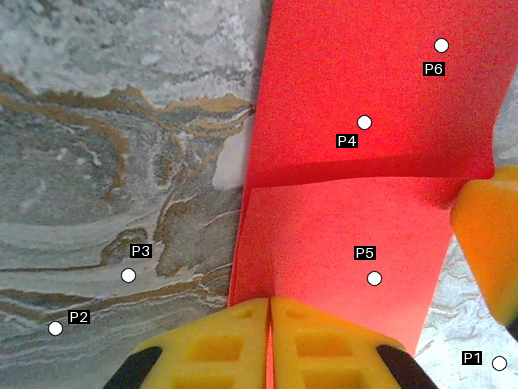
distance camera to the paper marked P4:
8.3cm
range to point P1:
24.7cm
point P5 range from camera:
11.1cm
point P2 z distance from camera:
6.4cm
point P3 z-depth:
6.8cm
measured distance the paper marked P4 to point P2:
8.5cm
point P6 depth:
8.6cm
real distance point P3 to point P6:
9.8cm
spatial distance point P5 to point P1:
22.5cm
